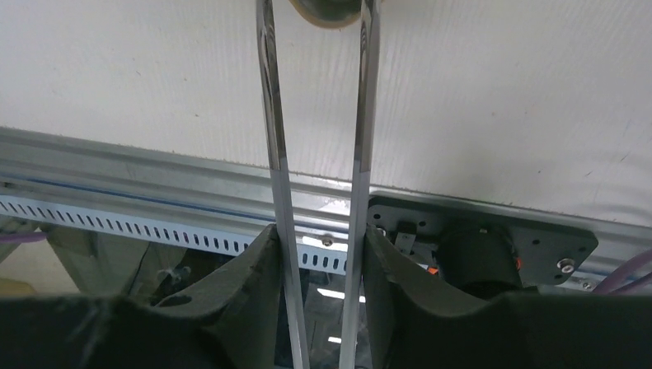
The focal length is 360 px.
Give the pixel coordinates of a metal rail. Return JSON.
Answer: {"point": [142, 175]}
Check whether the distance from the camera to the point at (77, 198) exceeds 0.2 m. Return JSON.
Answer: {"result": true}
